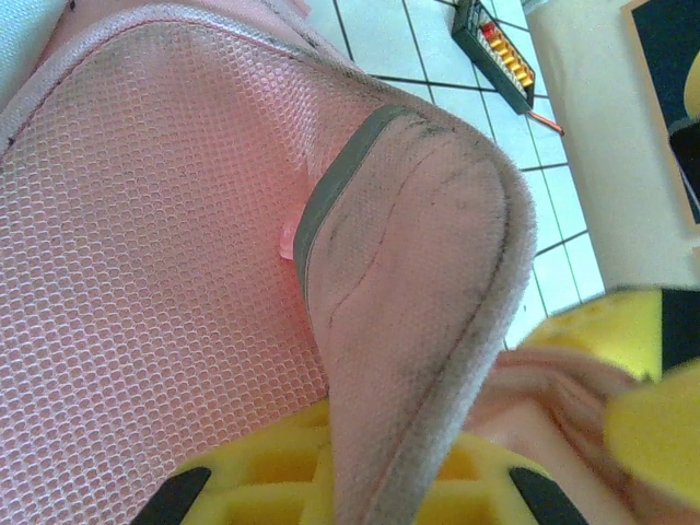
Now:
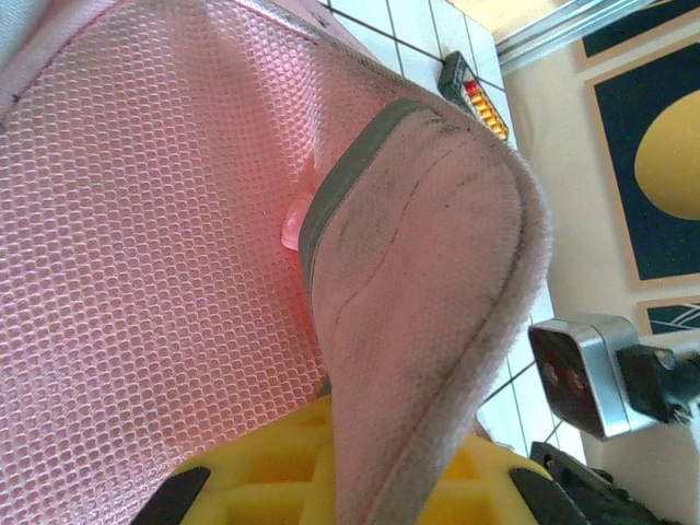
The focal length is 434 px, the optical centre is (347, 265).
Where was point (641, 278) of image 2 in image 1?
[696, 222]
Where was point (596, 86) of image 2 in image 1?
[634, 11]
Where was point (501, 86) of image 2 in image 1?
[524, 26]
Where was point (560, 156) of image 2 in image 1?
[596, 96]
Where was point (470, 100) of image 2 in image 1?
[489, 44]
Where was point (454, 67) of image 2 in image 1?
[468, 9]
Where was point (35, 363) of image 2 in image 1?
[17, 375]
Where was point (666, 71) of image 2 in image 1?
out of view
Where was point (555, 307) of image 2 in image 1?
[599, 261]
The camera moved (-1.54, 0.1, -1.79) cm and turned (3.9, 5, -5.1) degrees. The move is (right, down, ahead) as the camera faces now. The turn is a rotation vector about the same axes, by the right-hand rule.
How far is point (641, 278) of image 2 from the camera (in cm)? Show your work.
Same point in image 1: (696, 222)
Lens distortion: small
Without the rotation = (696, 222) rotated by (-3.9, -5, 5.1) degrees = (638, 281)
Parallax in x = 638 − 641 = -3 px, too small to triangulate
Estimated depth ≈ 64.1 cm
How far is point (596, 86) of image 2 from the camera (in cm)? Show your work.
Same point in image 1: (634, 11)
Lens distortion: small
Without the rotation = (634, 11) rotated by (-3.9, -5, 5.1) degrees = (592, 83)
Parallax in x = 592 − 596 = -4 px, too small to triangulate
Estimated depth ≈ 66.2 cm
